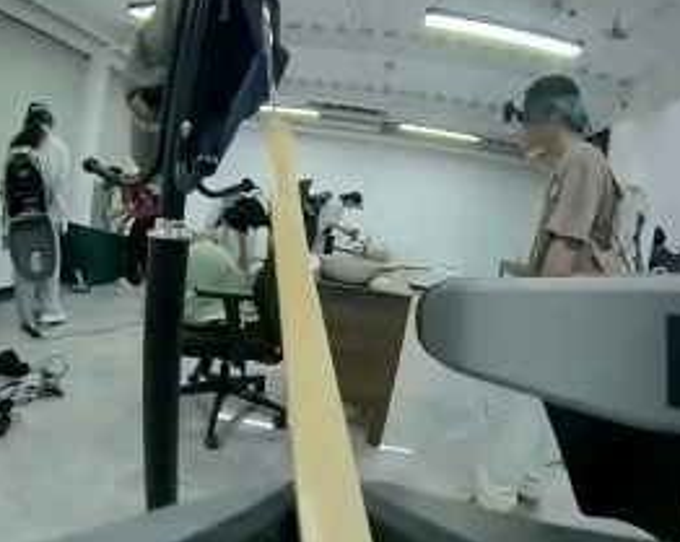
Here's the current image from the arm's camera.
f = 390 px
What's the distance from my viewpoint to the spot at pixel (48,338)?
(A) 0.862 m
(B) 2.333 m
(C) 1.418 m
(B)
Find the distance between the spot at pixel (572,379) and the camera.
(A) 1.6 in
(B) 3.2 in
(B)
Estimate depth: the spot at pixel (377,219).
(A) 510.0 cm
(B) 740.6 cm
(A)
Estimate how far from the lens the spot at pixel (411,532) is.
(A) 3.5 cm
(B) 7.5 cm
(B)
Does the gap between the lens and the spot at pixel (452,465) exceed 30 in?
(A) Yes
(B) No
(A)
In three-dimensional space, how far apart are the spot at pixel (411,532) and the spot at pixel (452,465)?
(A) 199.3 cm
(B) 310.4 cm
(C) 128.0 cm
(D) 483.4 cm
(A)
